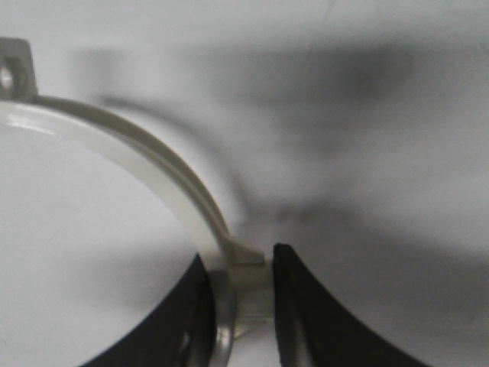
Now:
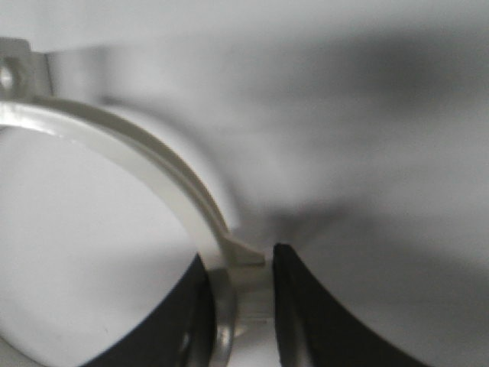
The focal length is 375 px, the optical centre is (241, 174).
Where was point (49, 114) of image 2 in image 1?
moved
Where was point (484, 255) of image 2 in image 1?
[341, 283]
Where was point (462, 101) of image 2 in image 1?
[325, 154]
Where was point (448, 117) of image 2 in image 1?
[314, 166]
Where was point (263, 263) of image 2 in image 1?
on the gripper
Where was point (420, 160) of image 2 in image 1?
[291, 201]
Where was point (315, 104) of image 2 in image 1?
[204, 148]
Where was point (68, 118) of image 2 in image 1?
moved
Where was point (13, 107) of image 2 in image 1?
moved
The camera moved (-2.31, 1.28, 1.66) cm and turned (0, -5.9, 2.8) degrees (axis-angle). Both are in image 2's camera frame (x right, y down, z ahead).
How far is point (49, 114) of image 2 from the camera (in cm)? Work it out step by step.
Same point in image 1: it moved, so can't triangulate
Estimated depth ≈ 9.4 cm
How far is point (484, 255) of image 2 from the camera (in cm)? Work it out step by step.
Same point in image 1: (341, 283)
Lens distortion: small
With the camera's turn undone = (341, 283) rotated by (0, 5.9, -2.8) degrees = (389, 281)
Shift in x = 389 − 484 = -95 px
Pixels from centre = 389 − 241 = 148 px
Depth = (focal length × move right − pixels from centre × move ahead) ÷ shift = (375 × (-2.31) − 148 × 1.66) ÷ (-95) = (-866.25 − 245.68) ÷ (-95) = -1111.93 ÷ (-95) = 11.7 cm
